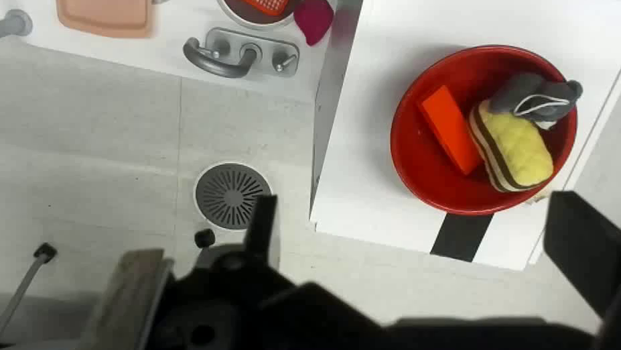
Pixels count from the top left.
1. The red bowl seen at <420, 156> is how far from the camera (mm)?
481 mm.
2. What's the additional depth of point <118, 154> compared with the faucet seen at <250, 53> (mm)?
654 mm.
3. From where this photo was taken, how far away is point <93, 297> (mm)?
1709 mm.
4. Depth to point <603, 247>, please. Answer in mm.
130 mm.
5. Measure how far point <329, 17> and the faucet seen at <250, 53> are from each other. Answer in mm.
141 mm.
